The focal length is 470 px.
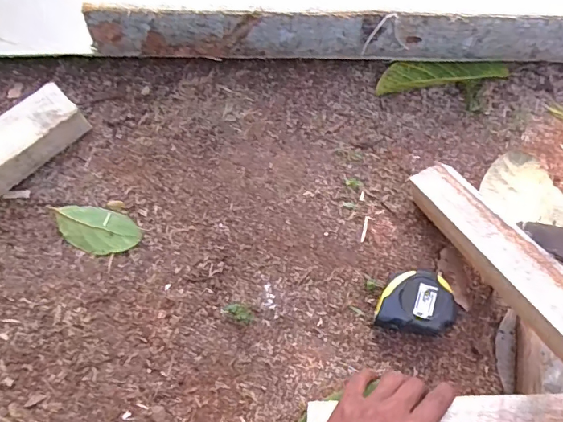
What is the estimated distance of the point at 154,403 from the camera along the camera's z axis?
484 mm

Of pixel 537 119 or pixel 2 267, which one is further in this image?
pixel 537 119

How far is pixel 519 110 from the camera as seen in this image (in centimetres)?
59.7

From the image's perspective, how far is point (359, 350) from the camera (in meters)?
0.495

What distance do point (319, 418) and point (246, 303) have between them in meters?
0.141

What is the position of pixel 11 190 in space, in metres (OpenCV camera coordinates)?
(-0.308, -0.023, 0.563)

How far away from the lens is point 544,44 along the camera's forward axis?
1.880 feet

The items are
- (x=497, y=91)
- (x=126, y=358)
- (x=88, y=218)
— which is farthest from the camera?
(x=497, y=91)

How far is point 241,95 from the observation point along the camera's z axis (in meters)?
0.607

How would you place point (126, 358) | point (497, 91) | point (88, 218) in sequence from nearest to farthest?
point (126, 358) < point (88, 218) < point (497, 91)

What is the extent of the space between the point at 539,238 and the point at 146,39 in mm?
508

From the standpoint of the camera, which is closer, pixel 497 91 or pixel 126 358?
pixel 126 358

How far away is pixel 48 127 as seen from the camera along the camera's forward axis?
0.553 meters

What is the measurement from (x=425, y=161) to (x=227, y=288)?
284 mm

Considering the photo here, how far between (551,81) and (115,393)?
0.650 metres

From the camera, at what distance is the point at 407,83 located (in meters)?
0.611

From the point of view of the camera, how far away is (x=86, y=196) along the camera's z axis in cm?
56.4

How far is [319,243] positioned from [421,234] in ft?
0.387

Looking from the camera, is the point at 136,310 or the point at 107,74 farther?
the point at 107,74

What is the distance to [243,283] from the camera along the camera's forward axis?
0.525 metres

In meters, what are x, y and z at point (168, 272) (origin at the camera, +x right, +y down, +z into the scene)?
(-0.124, 0.068, 0.531)

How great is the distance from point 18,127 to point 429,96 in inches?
19.43

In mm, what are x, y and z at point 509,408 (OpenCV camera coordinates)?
(209, 182, 420)
